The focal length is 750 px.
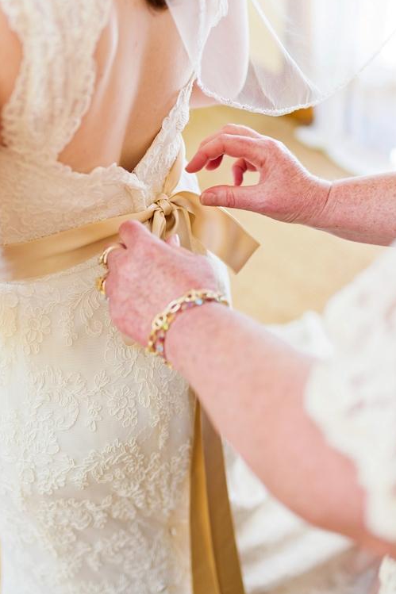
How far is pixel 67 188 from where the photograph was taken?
0.88m

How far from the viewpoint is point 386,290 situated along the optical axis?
579 mm

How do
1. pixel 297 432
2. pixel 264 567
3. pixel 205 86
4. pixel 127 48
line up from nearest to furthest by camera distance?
pixel 297 432
pixel 127 48
pixel 205 86
pixel 264 567

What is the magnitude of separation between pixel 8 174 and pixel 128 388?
355 millimetres

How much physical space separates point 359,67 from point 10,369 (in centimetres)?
68

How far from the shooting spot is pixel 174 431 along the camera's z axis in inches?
44.3

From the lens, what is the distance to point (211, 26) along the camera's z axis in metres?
0.93

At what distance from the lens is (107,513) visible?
3.74 ft

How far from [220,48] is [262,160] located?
216 millimetres

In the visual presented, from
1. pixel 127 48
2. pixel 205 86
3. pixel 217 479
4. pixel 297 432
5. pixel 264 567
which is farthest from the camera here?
pixel 264 567

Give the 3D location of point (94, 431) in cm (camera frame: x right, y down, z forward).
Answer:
(-14, 19, 104)

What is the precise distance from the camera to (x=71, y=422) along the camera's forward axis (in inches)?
40.9

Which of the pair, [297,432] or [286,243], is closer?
[297,432]

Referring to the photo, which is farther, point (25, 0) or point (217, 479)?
point (217, 479)

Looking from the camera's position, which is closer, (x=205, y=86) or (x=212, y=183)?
(x=205, y=86)

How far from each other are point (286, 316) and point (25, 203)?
1528mm

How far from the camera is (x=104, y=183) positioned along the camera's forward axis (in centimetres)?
92

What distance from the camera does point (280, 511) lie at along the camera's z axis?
169 cm

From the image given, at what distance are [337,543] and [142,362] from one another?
79 cm

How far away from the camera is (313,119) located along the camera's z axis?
10.3ft

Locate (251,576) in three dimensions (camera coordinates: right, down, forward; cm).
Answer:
(11, 59, 159)

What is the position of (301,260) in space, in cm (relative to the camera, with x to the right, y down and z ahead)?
(35, -12, 255)

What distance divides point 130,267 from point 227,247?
0.25 meters
